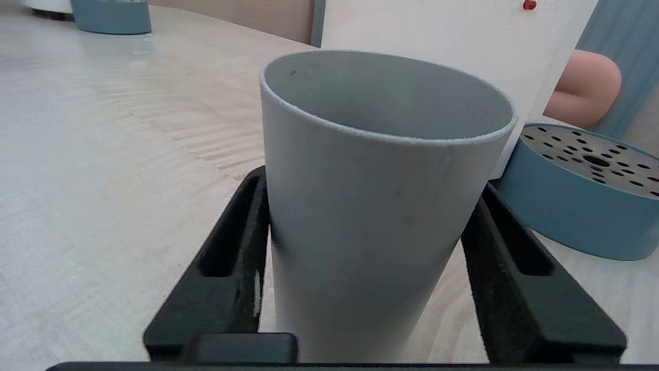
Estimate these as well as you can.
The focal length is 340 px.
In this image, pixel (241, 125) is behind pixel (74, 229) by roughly 15 cm.
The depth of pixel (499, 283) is 8 cm.
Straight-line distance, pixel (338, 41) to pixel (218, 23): 69 cm.
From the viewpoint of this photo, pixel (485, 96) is 10 cm away.
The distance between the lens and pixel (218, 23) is 81 cm.
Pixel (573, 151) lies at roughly 27 cm from the camera.
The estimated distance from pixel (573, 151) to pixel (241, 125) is 29 cm.
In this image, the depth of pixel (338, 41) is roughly 26 cm.
